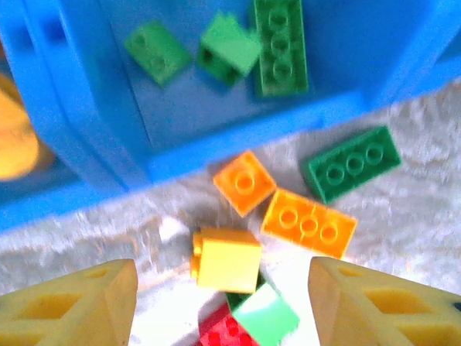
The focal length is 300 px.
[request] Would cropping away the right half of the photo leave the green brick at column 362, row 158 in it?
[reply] No.
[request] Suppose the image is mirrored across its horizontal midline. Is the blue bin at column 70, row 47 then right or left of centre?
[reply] Left.
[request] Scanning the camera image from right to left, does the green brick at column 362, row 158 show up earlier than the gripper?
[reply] Yes.
